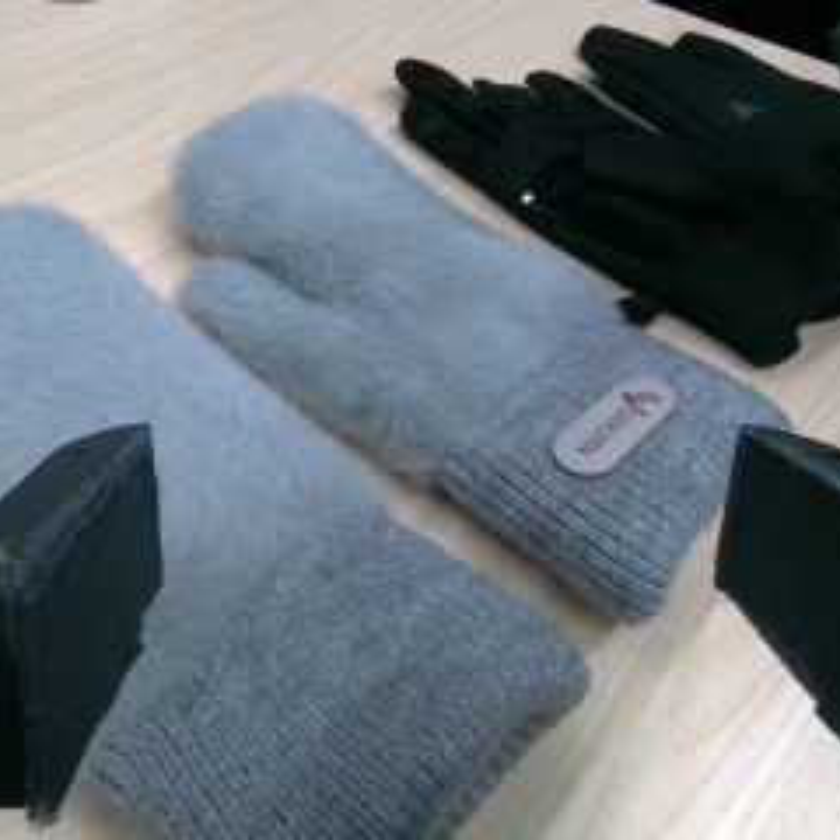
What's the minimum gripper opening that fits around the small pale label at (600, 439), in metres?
0.015 metres or so.
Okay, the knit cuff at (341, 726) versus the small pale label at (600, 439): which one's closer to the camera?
Should be the knit cuff.
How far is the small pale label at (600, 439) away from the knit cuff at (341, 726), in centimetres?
It comes to 9.3 centimetres.
